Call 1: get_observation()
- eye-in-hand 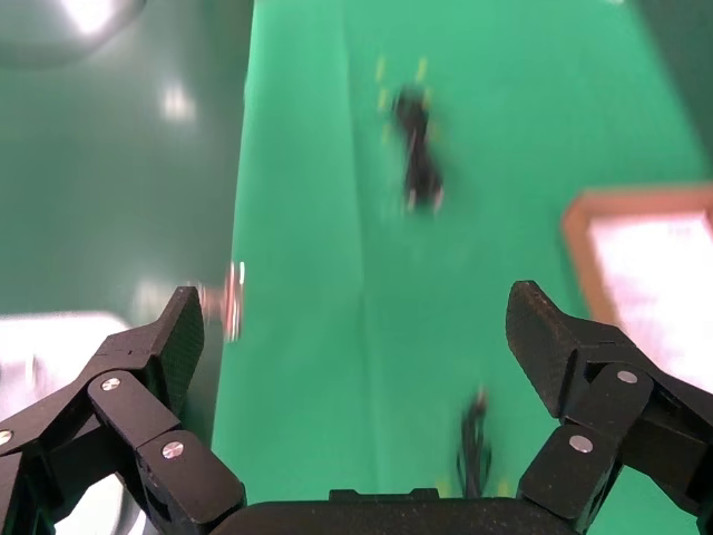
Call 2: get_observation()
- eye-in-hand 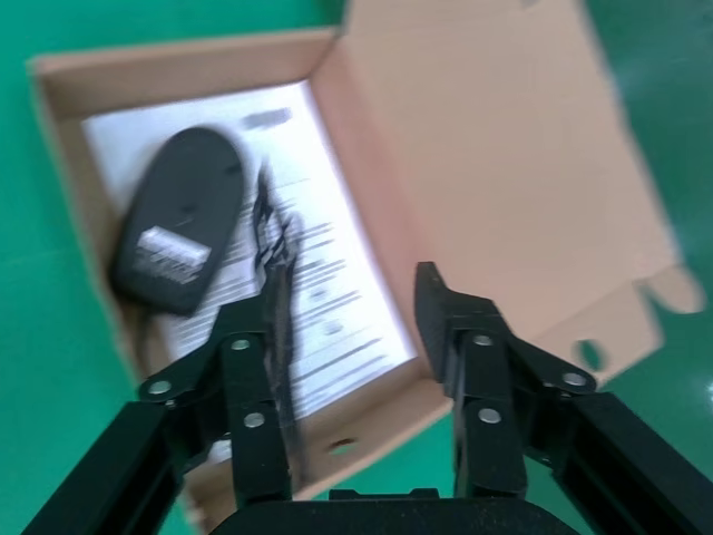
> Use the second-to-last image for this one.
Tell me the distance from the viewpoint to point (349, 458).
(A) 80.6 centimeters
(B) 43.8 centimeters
B
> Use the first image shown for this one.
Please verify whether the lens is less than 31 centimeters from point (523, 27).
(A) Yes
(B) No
B
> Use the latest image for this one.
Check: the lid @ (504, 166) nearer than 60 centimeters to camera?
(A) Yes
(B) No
A
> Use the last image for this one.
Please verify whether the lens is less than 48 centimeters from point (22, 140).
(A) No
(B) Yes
B
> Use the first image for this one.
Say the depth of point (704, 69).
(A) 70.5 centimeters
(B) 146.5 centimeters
A
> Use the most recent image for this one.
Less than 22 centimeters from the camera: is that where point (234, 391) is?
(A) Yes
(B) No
A
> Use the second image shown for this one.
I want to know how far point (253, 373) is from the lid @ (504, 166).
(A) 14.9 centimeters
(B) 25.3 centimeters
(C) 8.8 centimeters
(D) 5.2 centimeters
B
